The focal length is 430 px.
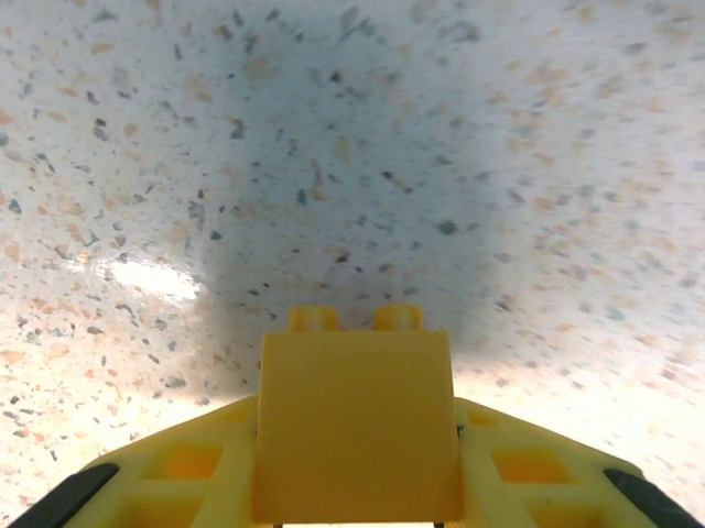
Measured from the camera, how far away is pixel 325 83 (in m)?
0.077

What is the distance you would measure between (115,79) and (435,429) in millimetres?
81

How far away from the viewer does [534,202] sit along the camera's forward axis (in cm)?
9.0

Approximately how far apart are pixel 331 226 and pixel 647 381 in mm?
94

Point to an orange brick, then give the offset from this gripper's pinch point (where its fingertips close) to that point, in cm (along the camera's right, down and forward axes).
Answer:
(355, 422), offset (-0.1, -0.8, -2.1)

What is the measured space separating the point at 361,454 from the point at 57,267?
0.069m

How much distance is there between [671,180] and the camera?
91 millimetres

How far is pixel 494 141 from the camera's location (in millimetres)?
84

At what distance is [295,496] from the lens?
0.068 meters

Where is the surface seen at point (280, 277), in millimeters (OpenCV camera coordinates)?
(-15, 3, 91)

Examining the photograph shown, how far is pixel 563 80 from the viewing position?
0.081m

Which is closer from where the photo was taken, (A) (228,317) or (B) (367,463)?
(B) (367,463)

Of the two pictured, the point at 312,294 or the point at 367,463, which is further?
the point at 312,294

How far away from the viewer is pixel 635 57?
81 mm

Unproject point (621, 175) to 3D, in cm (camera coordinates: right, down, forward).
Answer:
(5.7, -1.9, 9.0)

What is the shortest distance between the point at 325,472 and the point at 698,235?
0.318 ft

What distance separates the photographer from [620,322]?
10.4cm
